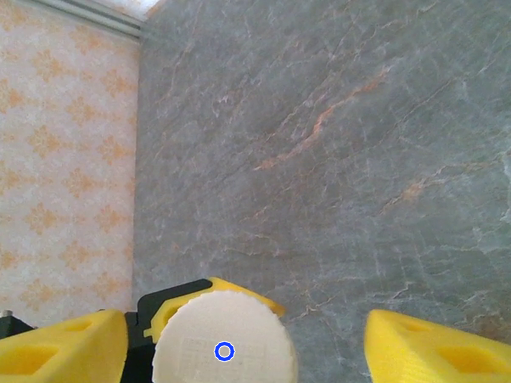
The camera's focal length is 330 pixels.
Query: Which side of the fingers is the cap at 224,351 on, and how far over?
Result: 0.6 cm to the left to line up with the cap at 224,351.
